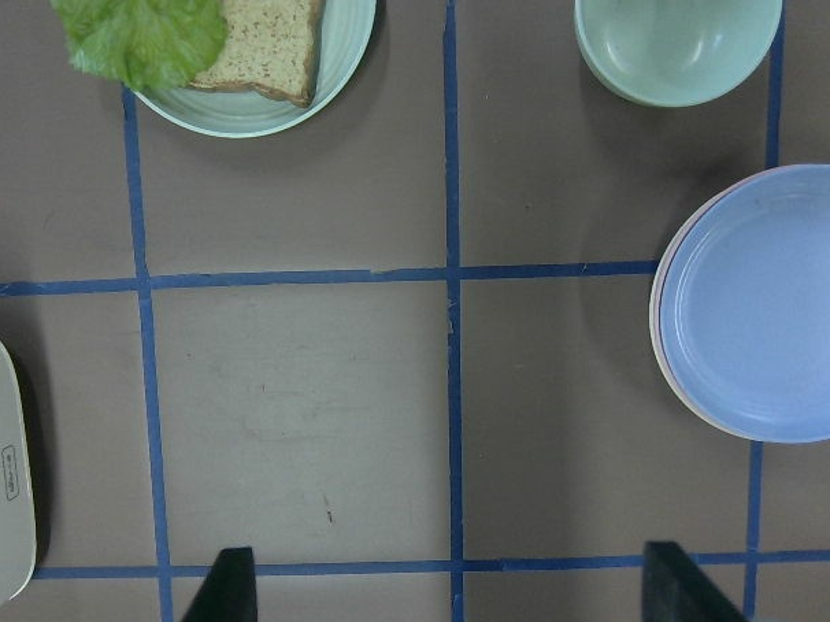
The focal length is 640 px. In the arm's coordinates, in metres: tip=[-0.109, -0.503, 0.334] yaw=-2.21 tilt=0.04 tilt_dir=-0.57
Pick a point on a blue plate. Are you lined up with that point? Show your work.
Blue plate: at (745, 288)
Where the gripper would land: (416, 370)
Error right in the picture ≈ 0.252 m
Error up in the picture ≈ 0.058 m
Picture right, in the arm's axes = (cos(yaw), sin(yaw)) = (cos(-2.21), sin(-2.21)) = (-0.597, -0.803)
Picture up, in the arm's axes = (-sin(yaw), cos(yaw)) = (0.803, -0.597)
Move = error right × picture right + error up × picture up = 0.252 × (-0.597, -0.803) + 0.058 × (0.803, -0.597) = (-0.104, -0.237) m
Target = tip + move = (-0.109, -0.503) + (-0.104, -0.237) = (-0.213, -0.740) m
Distance to move = √((-0.104)² + (-0.237)²) = 0.259 m
Lined up (within 0.02 m)? 0.259 ≥ 0.02, so no
